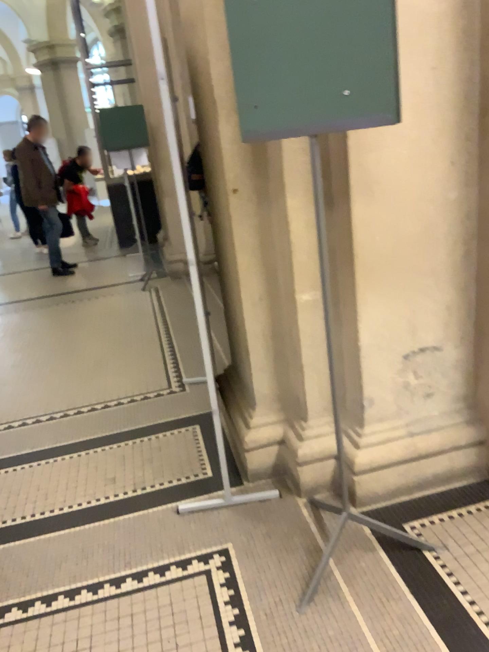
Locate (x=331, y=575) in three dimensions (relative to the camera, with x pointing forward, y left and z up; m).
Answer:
(1.85, -0.29, -0.85)

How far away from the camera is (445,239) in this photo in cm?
200

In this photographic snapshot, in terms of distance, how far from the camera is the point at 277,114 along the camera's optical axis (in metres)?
1.53

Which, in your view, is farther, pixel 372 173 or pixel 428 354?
pixel 428 354

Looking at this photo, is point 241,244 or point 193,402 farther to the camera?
point 193,402

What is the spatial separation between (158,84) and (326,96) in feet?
2.13

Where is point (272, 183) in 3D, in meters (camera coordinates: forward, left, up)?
(2.06, -0.10, 0.53)

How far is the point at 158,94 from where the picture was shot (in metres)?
1.81

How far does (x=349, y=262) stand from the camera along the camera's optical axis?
1956 millimetres

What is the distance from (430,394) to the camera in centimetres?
218

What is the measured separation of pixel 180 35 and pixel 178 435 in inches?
73.1

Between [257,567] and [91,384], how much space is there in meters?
2.08

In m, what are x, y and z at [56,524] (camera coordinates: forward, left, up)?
(2.30, 0.79, -0.84)

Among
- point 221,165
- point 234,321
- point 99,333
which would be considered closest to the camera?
point 221,165

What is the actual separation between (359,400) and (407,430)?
247mm

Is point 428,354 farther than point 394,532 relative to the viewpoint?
Yes

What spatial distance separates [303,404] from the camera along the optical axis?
2.31m

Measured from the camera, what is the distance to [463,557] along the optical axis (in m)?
1.86

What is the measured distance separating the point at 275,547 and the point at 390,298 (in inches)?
39.9

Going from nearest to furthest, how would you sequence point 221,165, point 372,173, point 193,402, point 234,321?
1. point 372,173
2. point 221,165
3. point 234,321
4. point 193,402

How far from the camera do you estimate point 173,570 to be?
197cm

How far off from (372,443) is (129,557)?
102 cm

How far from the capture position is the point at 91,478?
8.50ft
